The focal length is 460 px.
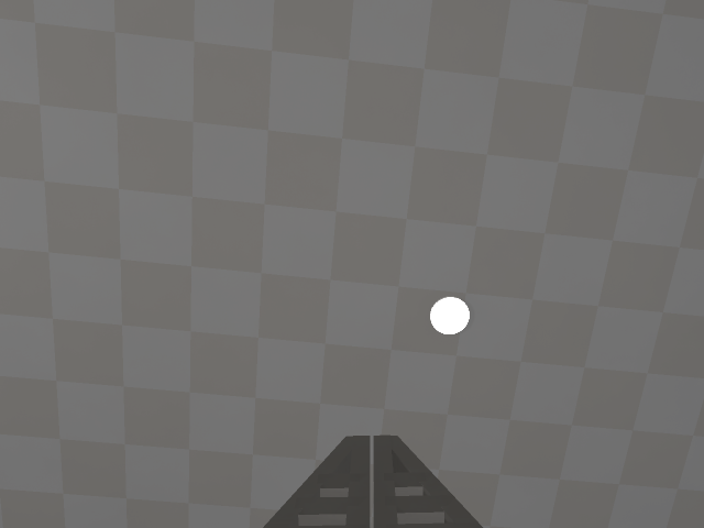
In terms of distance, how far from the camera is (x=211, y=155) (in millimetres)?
264

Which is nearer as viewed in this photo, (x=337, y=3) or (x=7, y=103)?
(x=337, y=3)

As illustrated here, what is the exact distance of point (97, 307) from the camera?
0.946ft

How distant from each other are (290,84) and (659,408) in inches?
11.83

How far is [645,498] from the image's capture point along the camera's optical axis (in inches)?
11.83

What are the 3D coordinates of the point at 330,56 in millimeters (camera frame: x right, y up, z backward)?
(-11, 110, -248)

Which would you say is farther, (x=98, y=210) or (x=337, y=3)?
(x=98, y=210)

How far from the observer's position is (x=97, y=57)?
0.838 ft

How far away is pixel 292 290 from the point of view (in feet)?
0.917

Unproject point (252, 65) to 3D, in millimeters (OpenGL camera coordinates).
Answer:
(-52, 106, -252)

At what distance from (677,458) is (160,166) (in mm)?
371

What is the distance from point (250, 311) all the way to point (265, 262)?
0.032 m

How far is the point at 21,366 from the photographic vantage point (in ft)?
0.984

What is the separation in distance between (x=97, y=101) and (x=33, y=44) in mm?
41

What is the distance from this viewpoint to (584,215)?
0.852 feet

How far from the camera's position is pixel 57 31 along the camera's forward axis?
25.4 cm

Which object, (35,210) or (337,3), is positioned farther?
(35,210)
